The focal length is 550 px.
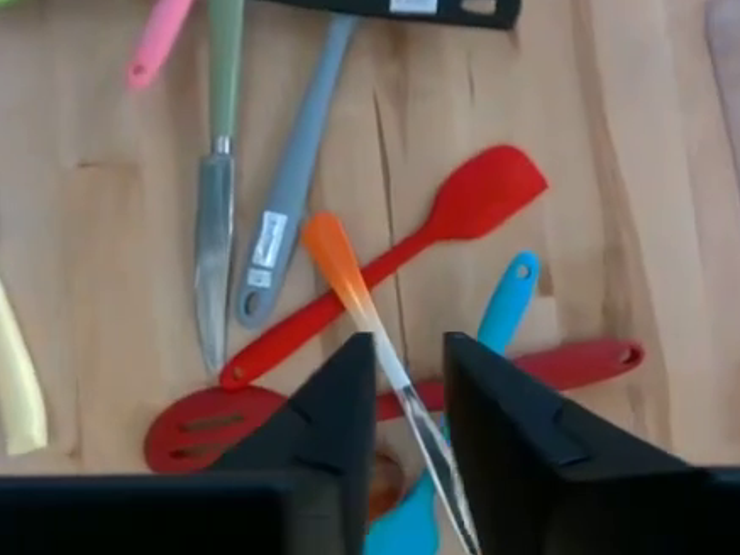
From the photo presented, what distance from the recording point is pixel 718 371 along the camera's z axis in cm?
31.1

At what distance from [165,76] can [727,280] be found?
1.104 ft

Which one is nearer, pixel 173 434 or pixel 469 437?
pixel 469 437

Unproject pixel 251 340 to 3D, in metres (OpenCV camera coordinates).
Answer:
(-0.064, 0.034, 0.296)

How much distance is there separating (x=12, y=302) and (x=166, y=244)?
87 mm

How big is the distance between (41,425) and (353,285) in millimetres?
178

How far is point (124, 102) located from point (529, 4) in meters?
0.235

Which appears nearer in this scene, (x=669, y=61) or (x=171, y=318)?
(x=171, y=318)

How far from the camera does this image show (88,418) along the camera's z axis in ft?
0.952

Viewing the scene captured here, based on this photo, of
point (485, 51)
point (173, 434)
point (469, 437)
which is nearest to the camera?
point (469, 437)

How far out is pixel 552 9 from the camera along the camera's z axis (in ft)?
1.032

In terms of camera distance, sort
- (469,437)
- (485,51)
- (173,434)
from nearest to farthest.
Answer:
1. (469,437)
2. (173,434)
3. (485,51)

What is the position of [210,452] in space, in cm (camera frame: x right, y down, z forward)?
(-8.3, 9.1, 28.6)

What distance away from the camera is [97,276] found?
0.962ft

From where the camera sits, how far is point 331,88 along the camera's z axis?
294 millimetres

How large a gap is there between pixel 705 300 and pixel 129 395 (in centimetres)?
32.3

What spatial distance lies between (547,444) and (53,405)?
0.297 metres

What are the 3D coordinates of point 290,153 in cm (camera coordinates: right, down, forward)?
(-4.2, -6.6, 29.0)

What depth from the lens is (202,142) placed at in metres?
0.300

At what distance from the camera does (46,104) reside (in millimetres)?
295

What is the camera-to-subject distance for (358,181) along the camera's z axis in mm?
304

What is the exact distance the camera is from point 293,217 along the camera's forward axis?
0.288 meters
